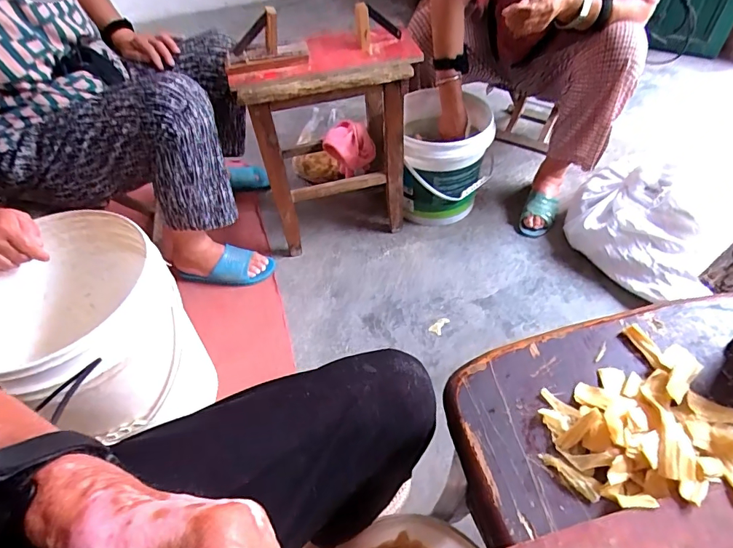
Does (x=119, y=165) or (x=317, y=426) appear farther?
(x=119, y=165)

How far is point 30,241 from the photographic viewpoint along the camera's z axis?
669 millimetres

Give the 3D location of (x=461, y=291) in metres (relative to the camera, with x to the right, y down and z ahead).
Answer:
(0.222, 0.042, 1.039)

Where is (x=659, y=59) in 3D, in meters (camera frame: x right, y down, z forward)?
(0.780, -0.570, 1.187)

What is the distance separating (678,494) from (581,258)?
0.821 m

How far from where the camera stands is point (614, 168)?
3.669 ft

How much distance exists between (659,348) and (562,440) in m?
0.154

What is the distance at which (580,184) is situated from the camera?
120.2 centimetres

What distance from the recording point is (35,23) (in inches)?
29.26

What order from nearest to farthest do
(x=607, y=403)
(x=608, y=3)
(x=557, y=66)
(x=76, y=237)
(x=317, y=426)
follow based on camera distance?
1. (x=317, y=426)
2. (x=607, y=403)
3. (x=76, y=237)
4. (x=608, y=3)
5. (x=557, y=66)

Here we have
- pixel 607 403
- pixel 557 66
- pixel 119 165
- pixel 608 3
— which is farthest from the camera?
pixel 557 66

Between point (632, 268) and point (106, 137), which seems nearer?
point (106, 137)

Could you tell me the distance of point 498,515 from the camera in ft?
1.194

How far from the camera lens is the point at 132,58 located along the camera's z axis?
0.945 m

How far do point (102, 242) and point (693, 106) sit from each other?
6.694ft

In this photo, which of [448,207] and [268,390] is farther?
[448,207]

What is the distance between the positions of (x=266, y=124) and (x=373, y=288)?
43.1cm

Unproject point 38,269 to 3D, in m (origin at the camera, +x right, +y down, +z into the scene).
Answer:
(-0.536, -0.008, 0.738)

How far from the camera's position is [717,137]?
173.9 cm

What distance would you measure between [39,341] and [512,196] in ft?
3.708

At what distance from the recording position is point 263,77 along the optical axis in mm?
851

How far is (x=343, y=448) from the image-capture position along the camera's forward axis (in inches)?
14.24

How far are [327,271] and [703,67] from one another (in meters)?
1.695
